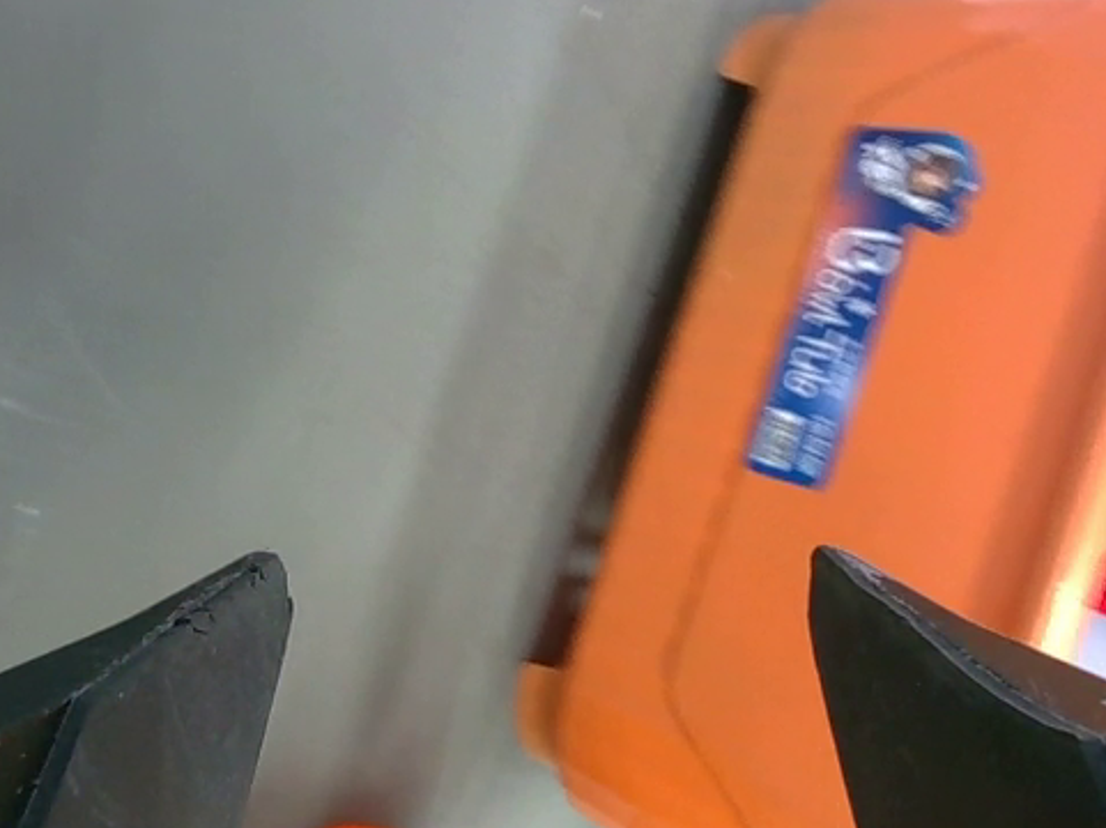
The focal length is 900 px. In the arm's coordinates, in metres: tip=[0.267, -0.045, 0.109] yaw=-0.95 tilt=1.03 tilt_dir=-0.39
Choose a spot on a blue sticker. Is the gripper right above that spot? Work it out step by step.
Blue sticker: pixel (907, 182)
Going straight down, the gripper lands at: (198, 444)
Gap right in the image ≈ 0.202 m
Gap up in the image ≈ 0.042 m
Image right, in the arm's axes = (cos(yaw), sin(yaw)) = (cos(-0.95), sin(-0.95)) = (0.582, -0.813)
Image up, in the arm's axes = (-sin(yaw), cos(yaw)) = (0.813, 0.582)
Move = gap right * image right + gap up * image up = 0.202 * (0.582, -0.813) + 0.042 * (0.813, 0.582) = (0.152, -0.140) m
Target = tip + move = (0.267, -0.045) + (0.152, -0.140) = (0.419, -0.185) m
Length of the move = sqrt(0.152^2 + (-0.140)^2) = 0.207 m
Lined up (within 0.02 m)? 0.207 >= 0.02, so no
